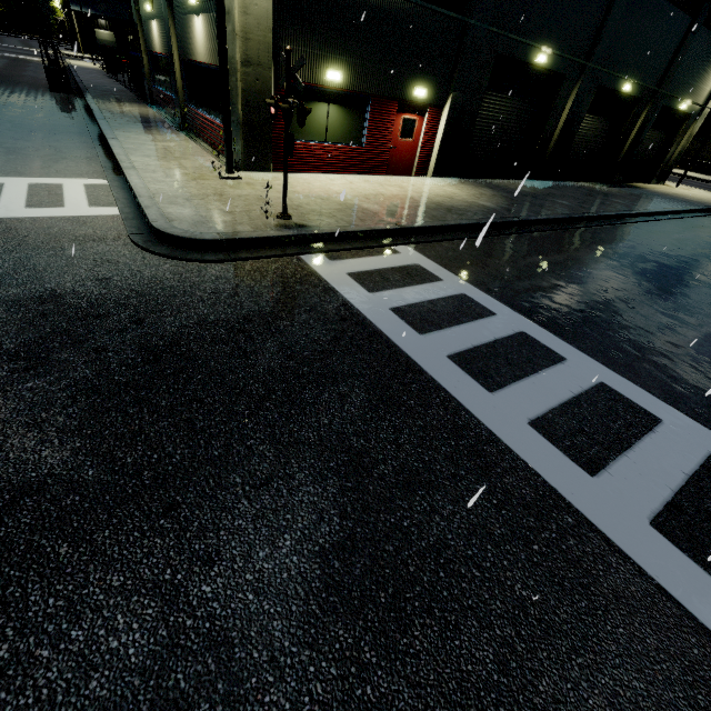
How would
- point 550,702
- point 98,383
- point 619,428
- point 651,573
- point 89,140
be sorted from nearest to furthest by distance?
point 550,702, point 651,573, point 98,383, point 619,428, point 89,140

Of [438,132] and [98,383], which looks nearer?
[98,383]

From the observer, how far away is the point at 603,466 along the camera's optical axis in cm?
391

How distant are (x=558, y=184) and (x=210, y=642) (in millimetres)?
23085

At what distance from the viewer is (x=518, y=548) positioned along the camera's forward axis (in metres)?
3.02

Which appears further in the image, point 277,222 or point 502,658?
point 277,222

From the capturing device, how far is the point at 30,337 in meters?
4.19

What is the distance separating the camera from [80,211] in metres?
7.36

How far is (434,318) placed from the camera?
5984 millimetres

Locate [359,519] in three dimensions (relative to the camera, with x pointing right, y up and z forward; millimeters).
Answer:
(33, -1392, 3020)

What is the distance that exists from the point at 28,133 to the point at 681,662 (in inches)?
743

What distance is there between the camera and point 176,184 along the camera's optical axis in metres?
8.90

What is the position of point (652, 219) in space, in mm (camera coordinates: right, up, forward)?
(13375, 6125, 16000)

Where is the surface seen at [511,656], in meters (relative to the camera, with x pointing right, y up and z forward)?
(1.06, -2.04, 2.42)

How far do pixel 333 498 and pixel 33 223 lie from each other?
767 cm

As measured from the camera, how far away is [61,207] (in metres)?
7.40

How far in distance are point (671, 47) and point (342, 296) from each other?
86.4 ft

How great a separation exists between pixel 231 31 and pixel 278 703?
42.8ft

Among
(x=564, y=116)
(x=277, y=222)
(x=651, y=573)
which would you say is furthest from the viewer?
(x=564, y=116)

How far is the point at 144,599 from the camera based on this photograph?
237cm

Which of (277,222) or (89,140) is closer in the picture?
(277,222)

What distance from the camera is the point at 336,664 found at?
2244 millimetres

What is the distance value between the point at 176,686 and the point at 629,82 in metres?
28.0
